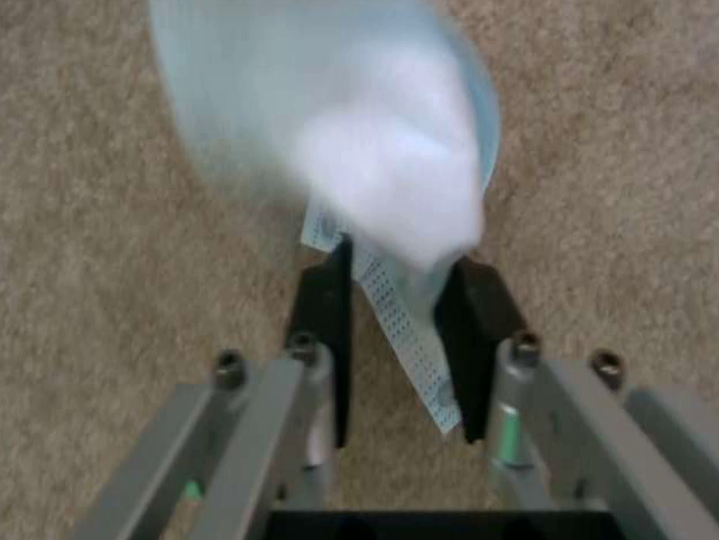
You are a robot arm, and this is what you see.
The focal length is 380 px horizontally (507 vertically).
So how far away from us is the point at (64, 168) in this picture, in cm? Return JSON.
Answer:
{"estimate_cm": 15.3}
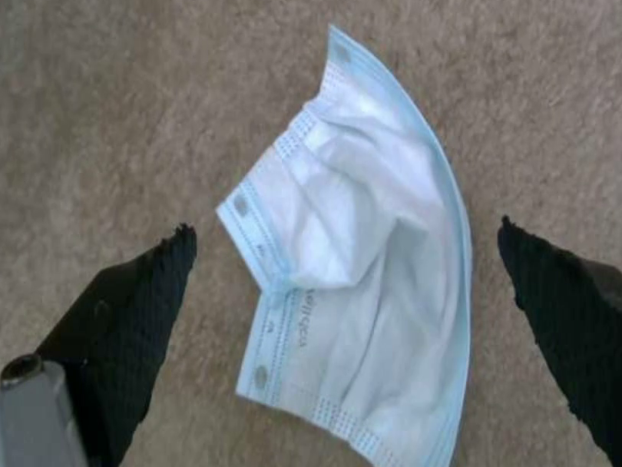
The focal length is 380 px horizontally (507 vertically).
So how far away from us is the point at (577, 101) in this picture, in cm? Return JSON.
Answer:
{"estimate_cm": 14.4}
